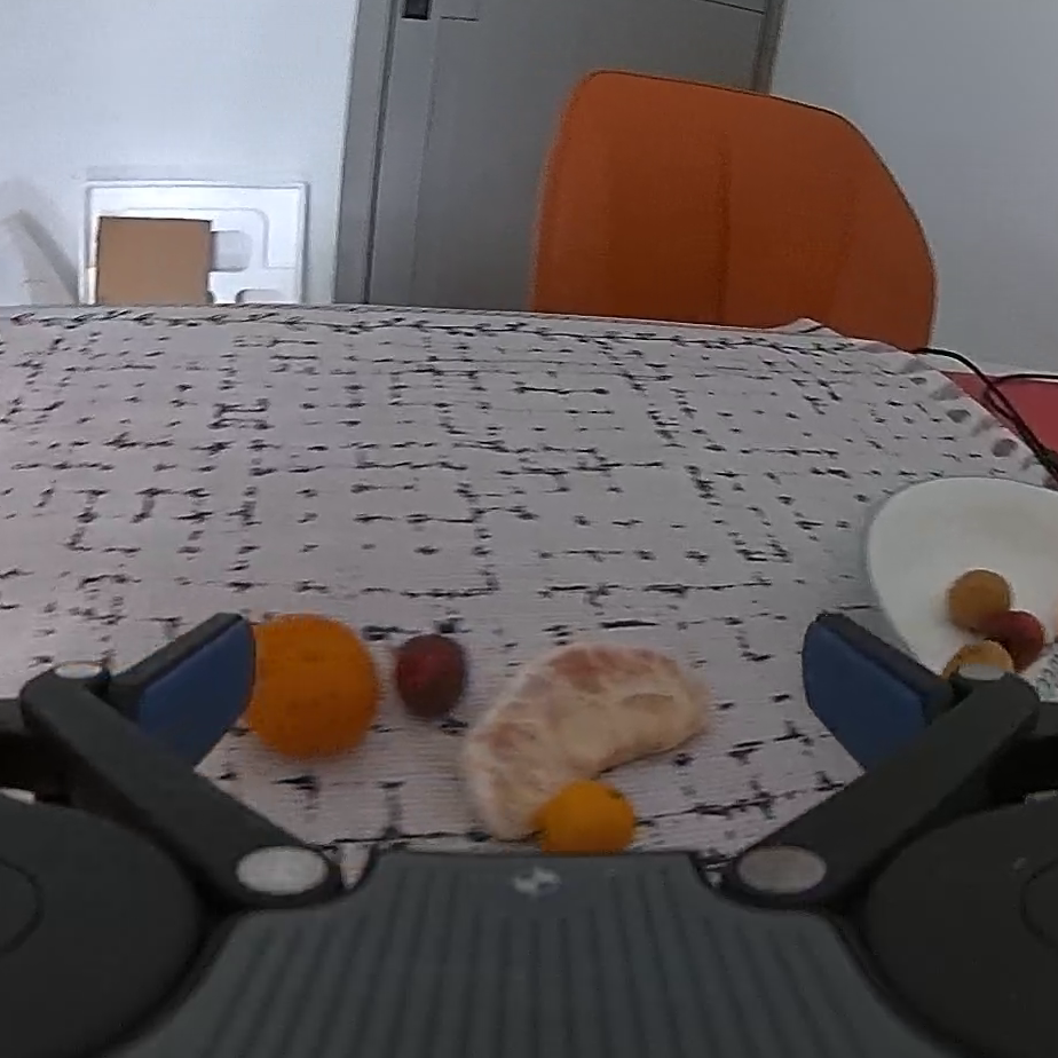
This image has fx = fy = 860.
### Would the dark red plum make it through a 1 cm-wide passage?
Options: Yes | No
No

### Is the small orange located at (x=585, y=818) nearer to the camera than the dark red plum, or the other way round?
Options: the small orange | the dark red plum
the small orange

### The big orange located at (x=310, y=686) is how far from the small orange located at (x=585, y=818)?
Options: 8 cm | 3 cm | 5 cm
8 cm

